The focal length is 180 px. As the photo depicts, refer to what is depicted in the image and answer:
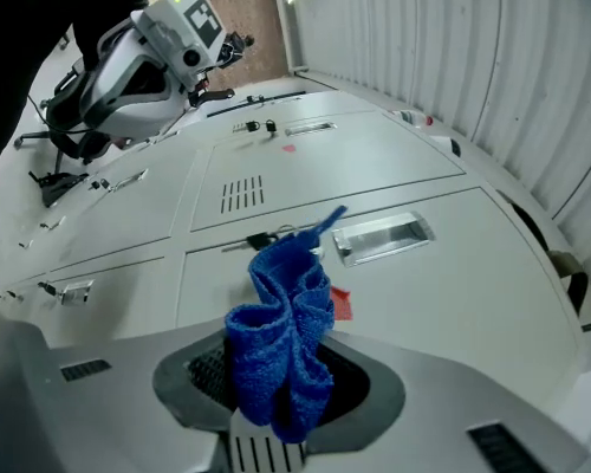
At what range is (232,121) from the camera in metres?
0.451

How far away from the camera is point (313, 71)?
299.9 centimetres

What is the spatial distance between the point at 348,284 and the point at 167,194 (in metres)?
0.315

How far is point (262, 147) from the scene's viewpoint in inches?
12.38

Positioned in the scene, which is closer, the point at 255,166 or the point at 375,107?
the point at 255,166

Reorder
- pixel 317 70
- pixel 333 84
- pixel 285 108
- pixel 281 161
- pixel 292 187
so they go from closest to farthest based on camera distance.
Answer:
1. pixel 292 187
2. pixel 281 161
3. pixel 285 108
4. pixel 333 84
5. pixel 317 70

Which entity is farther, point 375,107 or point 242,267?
point 375,107

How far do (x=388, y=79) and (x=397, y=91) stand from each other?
20.0 cm

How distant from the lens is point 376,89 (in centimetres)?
161.7

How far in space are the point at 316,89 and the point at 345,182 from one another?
363.7 cm

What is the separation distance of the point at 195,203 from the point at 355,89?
2.640m

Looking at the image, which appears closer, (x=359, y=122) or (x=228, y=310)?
(x=228, y=310)

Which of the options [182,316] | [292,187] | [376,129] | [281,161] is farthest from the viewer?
[376,129]

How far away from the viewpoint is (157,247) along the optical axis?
195 millimetres

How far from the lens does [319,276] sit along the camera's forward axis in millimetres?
129

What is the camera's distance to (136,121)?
0.273ft

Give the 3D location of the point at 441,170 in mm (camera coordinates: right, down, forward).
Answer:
(225, -99, 222)

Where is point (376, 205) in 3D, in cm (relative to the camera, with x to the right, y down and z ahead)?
(9.4, -3.6, 19.6)

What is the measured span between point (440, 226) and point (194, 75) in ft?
1.012

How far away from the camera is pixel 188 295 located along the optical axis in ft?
0.510

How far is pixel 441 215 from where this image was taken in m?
0.176

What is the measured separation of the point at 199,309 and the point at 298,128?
37.6 cm

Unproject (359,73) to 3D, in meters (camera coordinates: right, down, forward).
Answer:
(0.859, -2.080, 1.743)
